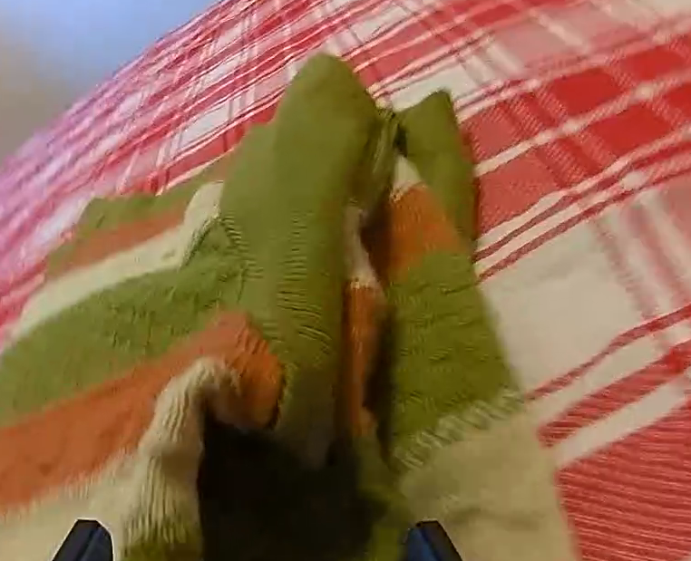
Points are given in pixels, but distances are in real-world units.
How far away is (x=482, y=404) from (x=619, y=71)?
7.08 inches

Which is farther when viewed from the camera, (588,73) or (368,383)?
(588,73)

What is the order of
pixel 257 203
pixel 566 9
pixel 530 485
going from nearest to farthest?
pixel 530 485, pixel 257 203, pixel 566 9

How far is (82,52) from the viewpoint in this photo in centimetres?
192.6

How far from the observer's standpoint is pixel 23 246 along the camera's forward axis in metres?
0.478

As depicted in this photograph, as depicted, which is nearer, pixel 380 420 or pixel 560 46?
pixel 380 420

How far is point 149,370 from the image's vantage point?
0.149 meters

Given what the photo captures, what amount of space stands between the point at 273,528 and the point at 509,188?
14.2 centimetres

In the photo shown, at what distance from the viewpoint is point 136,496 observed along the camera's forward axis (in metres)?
0.088

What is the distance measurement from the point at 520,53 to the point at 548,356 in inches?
7.47

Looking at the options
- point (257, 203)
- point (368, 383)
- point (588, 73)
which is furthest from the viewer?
point (588, 73)

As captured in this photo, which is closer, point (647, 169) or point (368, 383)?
point (368, 383)

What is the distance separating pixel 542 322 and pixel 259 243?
80mm

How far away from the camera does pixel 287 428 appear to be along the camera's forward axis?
0.105 meters

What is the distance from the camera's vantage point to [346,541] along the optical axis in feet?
0.339

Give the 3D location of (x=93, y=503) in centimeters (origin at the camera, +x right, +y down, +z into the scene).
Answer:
(-6.4, 5.6, 12.4)

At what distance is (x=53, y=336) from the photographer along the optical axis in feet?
0.638

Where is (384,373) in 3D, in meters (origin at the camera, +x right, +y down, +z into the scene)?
(0.010, 0.022, 0.134)

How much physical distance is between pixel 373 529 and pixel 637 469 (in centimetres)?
6.1

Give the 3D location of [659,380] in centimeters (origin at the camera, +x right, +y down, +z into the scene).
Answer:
(7.7, 2.0, 11.8)

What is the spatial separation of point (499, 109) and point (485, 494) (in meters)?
0.179

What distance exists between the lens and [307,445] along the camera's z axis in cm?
10.8

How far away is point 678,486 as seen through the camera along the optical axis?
99mm
